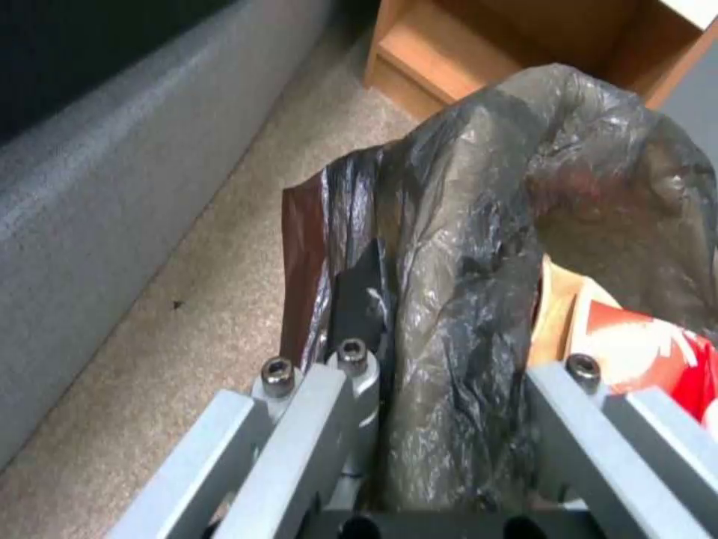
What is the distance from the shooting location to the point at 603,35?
0.64 metres

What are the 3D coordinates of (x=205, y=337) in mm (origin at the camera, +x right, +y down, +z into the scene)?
(-161, 53, 386)

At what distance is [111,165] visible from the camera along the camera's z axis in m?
0.27

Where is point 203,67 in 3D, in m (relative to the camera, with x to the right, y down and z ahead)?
(-0.141, -0.140, 0.333)

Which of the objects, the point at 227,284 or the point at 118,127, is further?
the point at 227,284

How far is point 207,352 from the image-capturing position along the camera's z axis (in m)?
0.38

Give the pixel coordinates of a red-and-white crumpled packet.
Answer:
(648, 352)

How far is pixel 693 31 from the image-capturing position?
0.44 metres

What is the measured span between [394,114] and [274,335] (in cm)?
36.5

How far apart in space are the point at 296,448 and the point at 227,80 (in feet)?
1.23

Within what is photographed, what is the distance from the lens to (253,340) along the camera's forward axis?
0.40 m

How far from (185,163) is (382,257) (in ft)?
0.99

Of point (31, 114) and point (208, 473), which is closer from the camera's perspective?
point (208, 473)

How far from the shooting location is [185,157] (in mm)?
361

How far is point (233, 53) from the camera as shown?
37.3 cm

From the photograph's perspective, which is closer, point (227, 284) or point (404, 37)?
point (227, 284)

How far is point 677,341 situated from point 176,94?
0.36 metres

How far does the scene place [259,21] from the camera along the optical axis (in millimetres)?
398
